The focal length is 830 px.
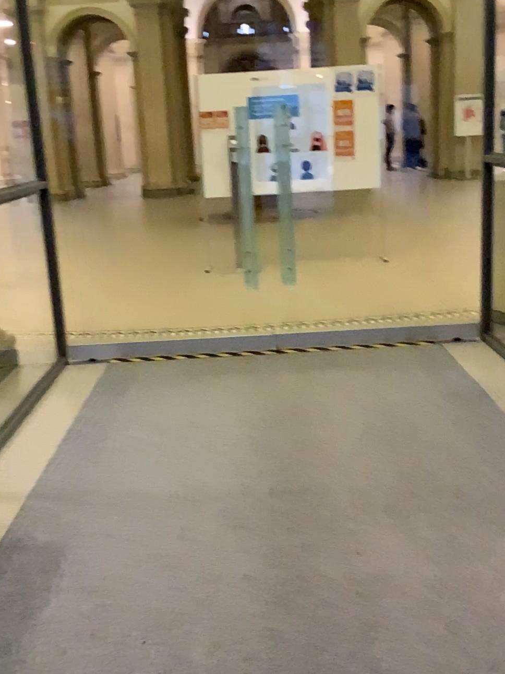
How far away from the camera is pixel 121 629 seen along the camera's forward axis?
7.89 ft

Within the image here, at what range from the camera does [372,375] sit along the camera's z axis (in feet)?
15.0

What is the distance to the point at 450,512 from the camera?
3.00m

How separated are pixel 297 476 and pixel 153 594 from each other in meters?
0.98

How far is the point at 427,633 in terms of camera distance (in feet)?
7.57

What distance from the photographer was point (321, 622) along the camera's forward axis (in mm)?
2393

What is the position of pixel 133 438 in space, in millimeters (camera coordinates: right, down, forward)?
(-557, 473, 3902)

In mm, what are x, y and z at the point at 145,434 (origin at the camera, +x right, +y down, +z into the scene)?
(-508, 459, 3945)

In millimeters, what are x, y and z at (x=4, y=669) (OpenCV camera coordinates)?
(-668, 894, 2263)

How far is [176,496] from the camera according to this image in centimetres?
328

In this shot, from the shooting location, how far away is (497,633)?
7.52 ft

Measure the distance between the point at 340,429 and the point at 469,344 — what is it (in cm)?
140

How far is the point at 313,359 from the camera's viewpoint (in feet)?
16.0

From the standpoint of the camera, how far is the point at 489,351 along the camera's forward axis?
15.6ft
